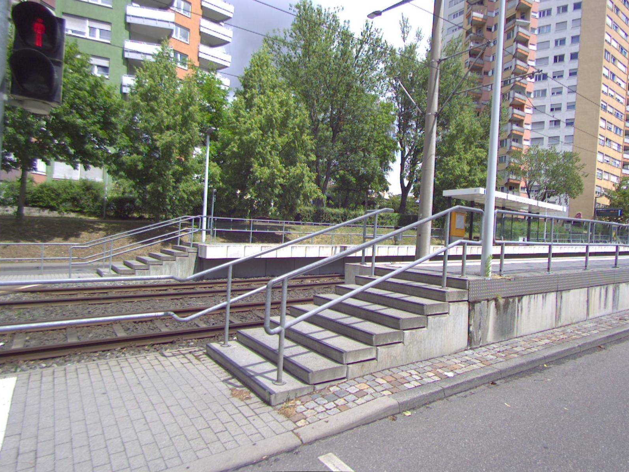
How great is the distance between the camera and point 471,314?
5.03 metres

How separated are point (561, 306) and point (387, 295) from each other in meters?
3.70

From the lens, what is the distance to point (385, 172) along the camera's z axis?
2257 inches

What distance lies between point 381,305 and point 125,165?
60.1ft

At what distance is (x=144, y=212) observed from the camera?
82.8 feet

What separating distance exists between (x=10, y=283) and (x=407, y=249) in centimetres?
1399

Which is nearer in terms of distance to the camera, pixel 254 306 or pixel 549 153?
pixel 254 306

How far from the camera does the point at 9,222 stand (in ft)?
58.2

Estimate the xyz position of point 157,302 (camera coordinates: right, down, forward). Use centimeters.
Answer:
(-324, 133, 797)

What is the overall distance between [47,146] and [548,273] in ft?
66.9

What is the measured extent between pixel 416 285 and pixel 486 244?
4.25 feet

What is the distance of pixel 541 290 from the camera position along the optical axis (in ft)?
20.1

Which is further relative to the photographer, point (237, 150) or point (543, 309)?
point (237, 150)

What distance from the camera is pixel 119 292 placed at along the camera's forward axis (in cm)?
861

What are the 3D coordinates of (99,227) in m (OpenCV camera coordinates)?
(-11.02, -0.44, 19.74)

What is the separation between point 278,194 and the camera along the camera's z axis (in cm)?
2442

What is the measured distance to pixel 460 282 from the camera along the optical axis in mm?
4920

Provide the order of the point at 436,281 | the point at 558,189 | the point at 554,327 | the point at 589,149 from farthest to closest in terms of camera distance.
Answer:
the point at 589,149 → the point at 558,189 → the point at 554,327 → the point at 436,281

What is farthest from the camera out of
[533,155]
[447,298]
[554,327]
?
[533,155]

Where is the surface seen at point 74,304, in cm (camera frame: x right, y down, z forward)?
(-469, 128, 754)

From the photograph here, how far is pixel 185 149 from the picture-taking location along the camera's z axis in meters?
21.1

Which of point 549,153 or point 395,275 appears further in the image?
point 549,153

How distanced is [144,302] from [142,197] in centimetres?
1367
